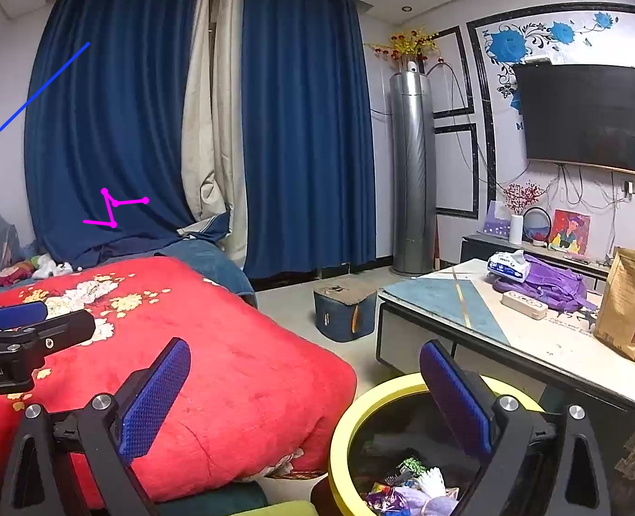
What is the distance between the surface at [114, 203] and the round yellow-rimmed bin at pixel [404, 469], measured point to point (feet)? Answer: ~6.2 ft
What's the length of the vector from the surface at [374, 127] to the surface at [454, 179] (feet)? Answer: ~2.7 ft
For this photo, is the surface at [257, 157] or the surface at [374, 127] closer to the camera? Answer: the surface at [257, 157]
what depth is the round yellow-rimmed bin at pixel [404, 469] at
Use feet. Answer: ~1.1 ft
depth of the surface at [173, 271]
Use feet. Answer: ~2.0 ft
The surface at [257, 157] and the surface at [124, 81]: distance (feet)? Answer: ~3.7 ft
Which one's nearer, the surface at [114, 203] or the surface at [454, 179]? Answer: the surface at [114, 203]
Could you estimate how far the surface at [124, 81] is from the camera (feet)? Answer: ~4.2 ft
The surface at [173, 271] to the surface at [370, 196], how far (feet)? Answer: ~6.4 ft
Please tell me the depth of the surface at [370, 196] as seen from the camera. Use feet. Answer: ~7.6 ft
